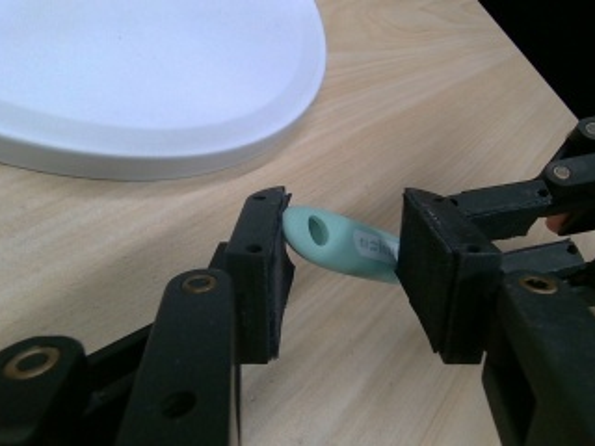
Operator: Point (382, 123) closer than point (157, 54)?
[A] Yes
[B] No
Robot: [B] No
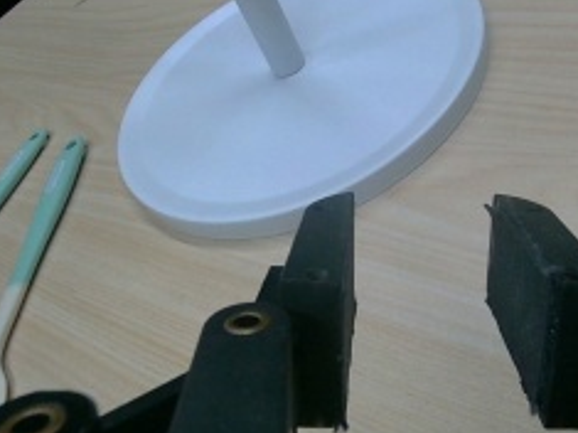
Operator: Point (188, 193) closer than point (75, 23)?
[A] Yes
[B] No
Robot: [A] Yes
